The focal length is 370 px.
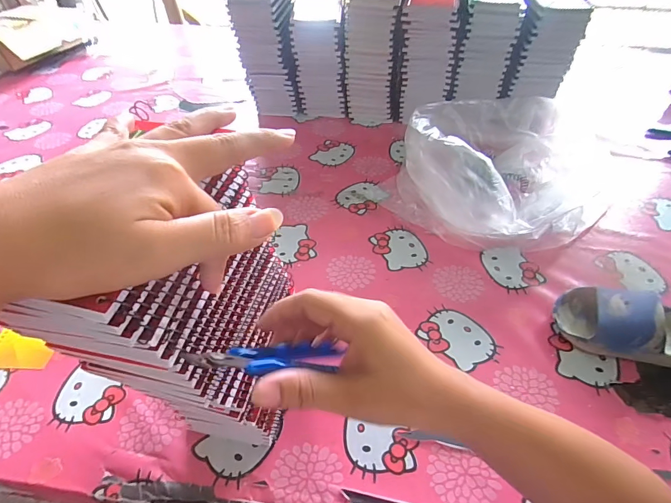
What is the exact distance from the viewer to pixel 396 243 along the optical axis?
1.812 ft

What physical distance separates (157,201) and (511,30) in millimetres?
702

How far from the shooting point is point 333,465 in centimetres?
35.3

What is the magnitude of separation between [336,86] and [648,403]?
0.71 meters

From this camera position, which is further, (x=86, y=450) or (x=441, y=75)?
(x=441, y=75)

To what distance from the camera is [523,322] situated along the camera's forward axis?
450 mm

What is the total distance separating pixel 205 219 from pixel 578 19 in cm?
72.4

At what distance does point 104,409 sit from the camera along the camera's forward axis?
40.5 cm

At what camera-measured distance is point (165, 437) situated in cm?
37.9

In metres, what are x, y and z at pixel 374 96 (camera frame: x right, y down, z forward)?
(0.080, -0.311, 0.757)

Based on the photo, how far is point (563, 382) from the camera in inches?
15.38

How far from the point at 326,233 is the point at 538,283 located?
0.31 meters

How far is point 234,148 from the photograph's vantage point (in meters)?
0.21

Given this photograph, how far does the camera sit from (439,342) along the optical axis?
0.44 metres

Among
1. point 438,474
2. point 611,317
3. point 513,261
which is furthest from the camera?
point 513,261

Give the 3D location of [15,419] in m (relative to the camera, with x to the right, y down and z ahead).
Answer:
(-0.336, 0.178, 0.401)

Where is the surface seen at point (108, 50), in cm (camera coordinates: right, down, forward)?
(-65.1, -57.5, 112.3)

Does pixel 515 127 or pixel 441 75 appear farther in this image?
pixel 441 75

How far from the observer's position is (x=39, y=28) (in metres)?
1.06

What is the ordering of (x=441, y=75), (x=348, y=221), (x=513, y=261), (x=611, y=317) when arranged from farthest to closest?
1. (x=441, y=75)
2. (x=348, y=221)
3. (x=513, y=261)
4. (x=611, y=317)

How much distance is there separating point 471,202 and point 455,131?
158 mm

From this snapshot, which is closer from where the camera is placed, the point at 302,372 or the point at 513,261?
the point at 302,372

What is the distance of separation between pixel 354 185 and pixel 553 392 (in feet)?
1.40
